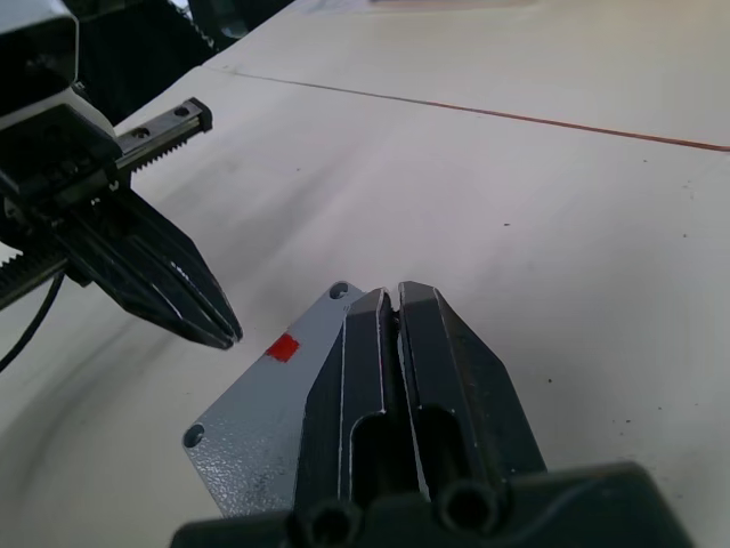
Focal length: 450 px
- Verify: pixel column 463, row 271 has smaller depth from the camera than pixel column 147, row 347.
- Yes.
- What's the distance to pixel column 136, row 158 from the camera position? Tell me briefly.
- Roughly 16.5 cm from the viewpoint.
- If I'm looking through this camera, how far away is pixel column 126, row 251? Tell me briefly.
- About 13.9 cm.
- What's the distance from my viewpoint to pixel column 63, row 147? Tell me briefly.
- 14.2 cm or so.
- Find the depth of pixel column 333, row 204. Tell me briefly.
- It's roughly 25.0 cm from the lens.
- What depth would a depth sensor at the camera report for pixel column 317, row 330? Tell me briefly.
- 12.9 cm or so.
